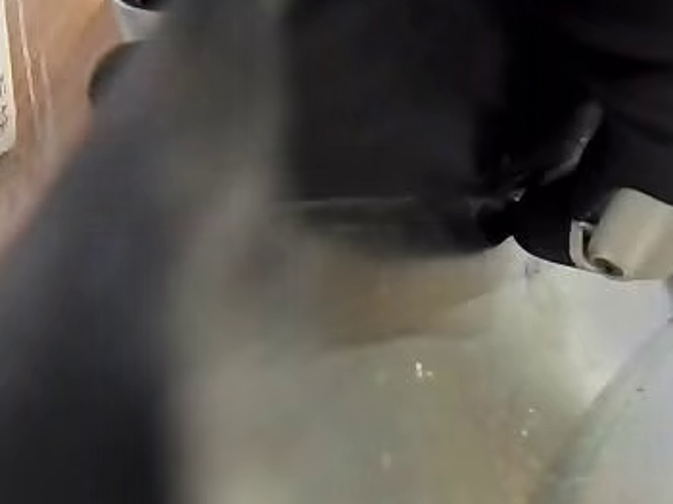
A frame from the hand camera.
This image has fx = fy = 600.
**What is the depth value of point (670, 265)?**
Relative to the camera, point (670, 265) sits at a depth of 9.8 centimeters.

**For point (92, 455) and point (403, 137), whose distance to the camera is larger?**
Between point (403, 137) and point (92, 455), the one that lies farther from the camera is point (403, 137).

**Estimate how far from the lens point (280, 458) is.**
The distance from the camera to point (280, 458) is 12.2 centimeters.

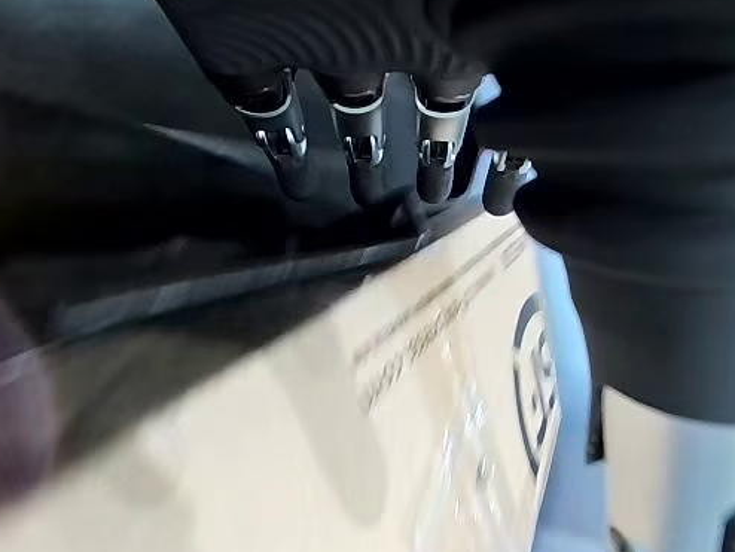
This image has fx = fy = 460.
**What is the depth value of point (6, 445)?**
Relative to the camera, point (6, 445) sits at a depth of 7.3 centimeters.

**For point (125, 415) and point (113, 2), whose distance to the camera is larger?**
Between point (113, 2) and point (125, 415), the one that lies farther from the camera is point (113, 2).

**Estimate how far from the lens point (101, 18) is.**
The distance from the camera to point (101, 18) is 13.7 centimeters.

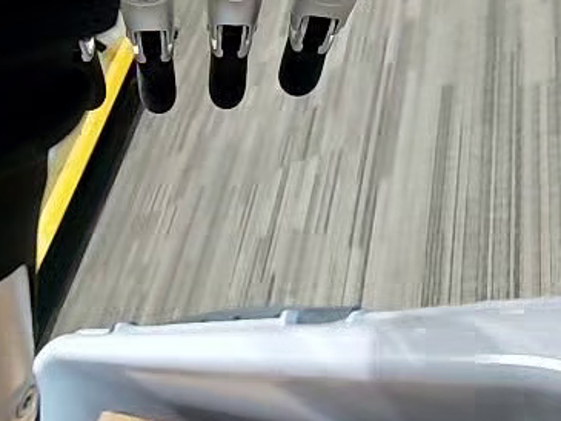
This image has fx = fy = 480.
**What is the depth value of point (455, 112)?**
Relative to the camera, point (455, 112) sits at a depth of 72.7 centimeters.

**For point (171, 26) and point (315, 172), whose distance to the camera is larger?**
Between point (315, 172) and point (171, 26), the one that lies farther from the camera is point (315, 172).

**Estimate how far from the lens point (547, 182) is.**
The distance from the camera to point (547, 182) is 59.1 centimeters.

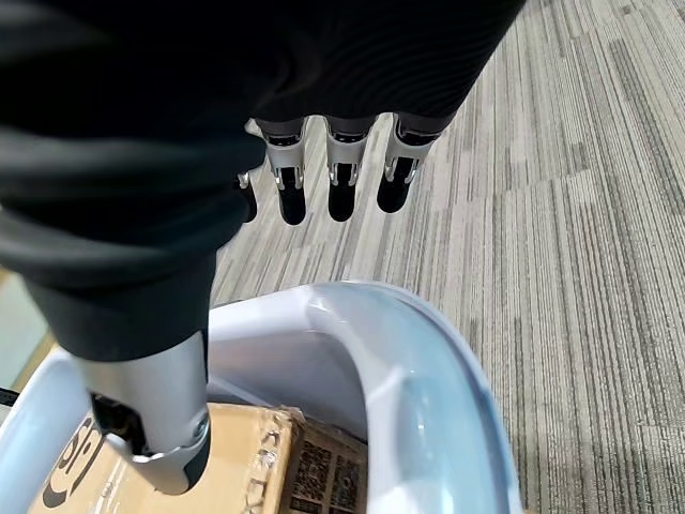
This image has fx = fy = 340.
**What is the depth value of point (443, 492)?**
Relative to the camera, point (443, 492) sits at a depth of 6.7 centimeters.

**For point (191, 295) and point (257, 114), whose distance to the camera is larger?**
Between point (257, 114) and point (191, 295), the one that lies farther from the camera is point (257, 114).

**Estimate how far from the lens point (411, 336) is.**
The distance from the camera to point (411, 336) is 8.6 centimeters.

